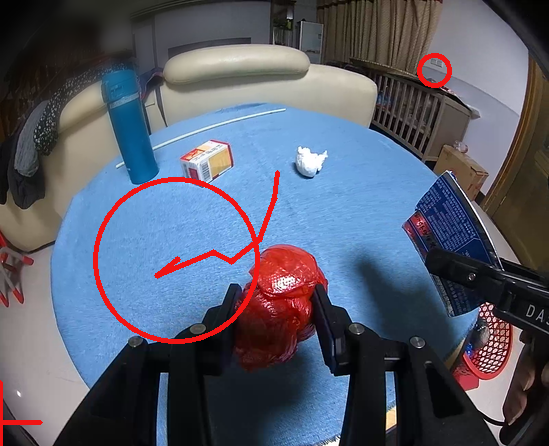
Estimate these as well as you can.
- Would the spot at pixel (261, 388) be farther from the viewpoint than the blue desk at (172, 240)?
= no
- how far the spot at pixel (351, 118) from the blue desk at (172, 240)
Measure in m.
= 0.881
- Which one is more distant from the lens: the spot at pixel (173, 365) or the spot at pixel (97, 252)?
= spot at pixel (97, 252)
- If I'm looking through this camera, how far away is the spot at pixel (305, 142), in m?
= 0.458
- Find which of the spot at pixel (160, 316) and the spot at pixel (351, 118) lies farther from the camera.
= spot at pixel (351, 118)
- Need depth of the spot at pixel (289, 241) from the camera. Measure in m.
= 0.259
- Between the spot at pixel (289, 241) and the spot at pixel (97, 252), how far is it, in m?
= 0.285
